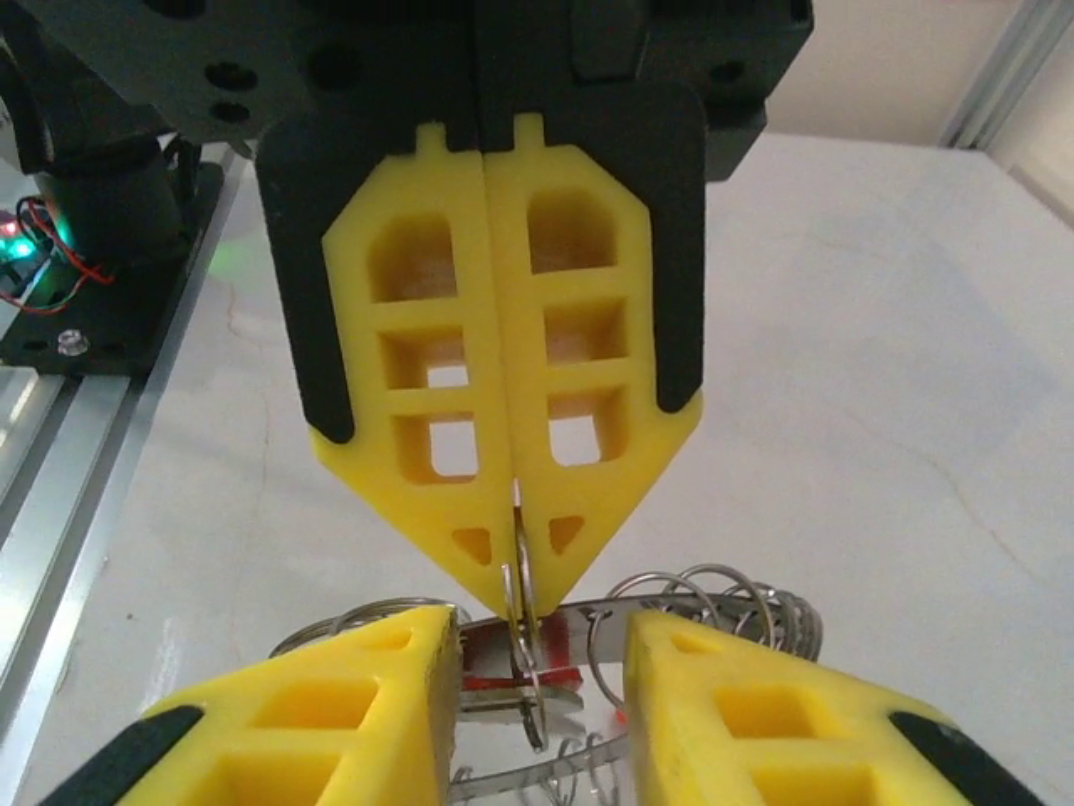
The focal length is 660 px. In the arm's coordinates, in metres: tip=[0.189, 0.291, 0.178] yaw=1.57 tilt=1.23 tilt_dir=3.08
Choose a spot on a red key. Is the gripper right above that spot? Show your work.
Red key: pixel (489, 682)
Where the gripper would land: (543, 639)
Gap right in the image ~ -0.007 m
Gap up in the image ~ -0.002 m
Image right, in the arm's axes = (cos(yaw), sin(yaw)) = (cos(1.57), sin(1.57)) = (0.001, 1.000)
Image up, in the arm's axes = (-sin(yaw), cos(yaw)) = (-1.000, 0.001)
Move = gap right * image right + gap up * image up = -0.007 * (0.001, 1.000) + (-0.002) * (-1.000, 0.001) = (0.002, -0.007) m
New position = tip + move = (0.189, 0.291) + (0.002, -0.007) = (0.191, 0.284) m
Length of the move = sqrt(0.002**2 + (-0.007)**2) = 0.007 m
Lined up (within 0.02 m)? 0.007 < 0.02, so yes
